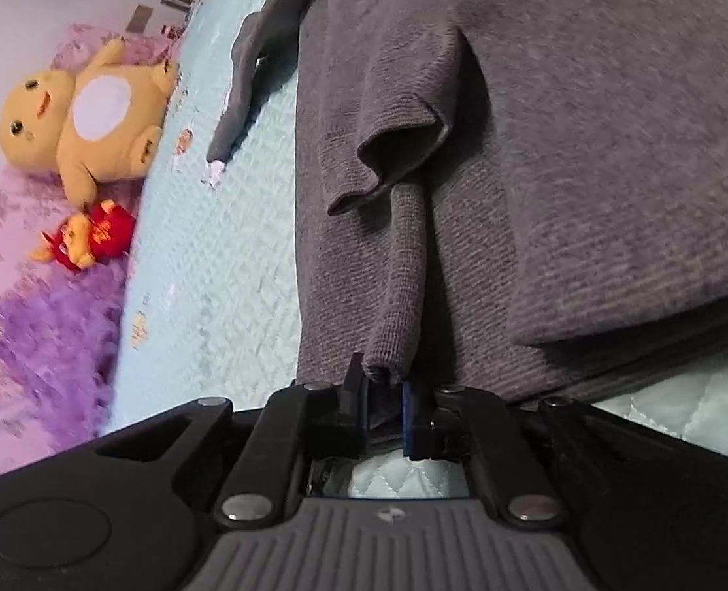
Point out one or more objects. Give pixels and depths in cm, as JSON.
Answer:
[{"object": "yellow plush toy", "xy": [79, 125], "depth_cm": 120.6}, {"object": "grey garment", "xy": [589, 118], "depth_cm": 10.4}]

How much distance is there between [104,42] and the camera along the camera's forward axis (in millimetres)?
1560

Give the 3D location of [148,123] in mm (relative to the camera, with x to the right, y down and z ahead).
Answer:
(-637, -488, 1268)

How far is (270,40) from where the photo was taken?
1.148 feet

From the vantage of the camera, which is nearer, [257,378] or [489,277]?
[489,277]

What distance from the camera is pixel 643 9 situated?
9.0 centimetres

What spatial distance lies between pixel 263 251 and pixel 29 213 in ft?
4.496

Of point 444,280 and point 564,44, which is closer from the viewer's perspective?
point 564,44

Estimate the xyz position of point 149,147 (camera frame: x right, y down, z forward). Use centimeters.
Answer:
(-62.7, -41.4, 127.2)

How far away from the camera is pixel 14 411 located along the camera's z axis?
41.56 inches

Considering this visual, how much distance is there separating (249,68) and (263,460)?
368 mm

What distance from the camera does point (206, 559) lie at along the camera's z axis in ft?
0.174

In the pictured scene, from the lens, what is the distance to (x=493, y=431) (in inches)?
3.25

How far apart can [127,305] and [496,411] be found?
1.106 meters

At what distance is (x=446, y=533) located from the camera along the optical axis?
0.058m

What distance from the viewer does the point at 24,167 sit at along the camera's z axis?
1208mm

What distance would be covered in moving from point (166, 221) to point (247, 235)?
1.583 ft

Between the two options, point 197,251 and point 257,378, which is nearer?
point 257,378
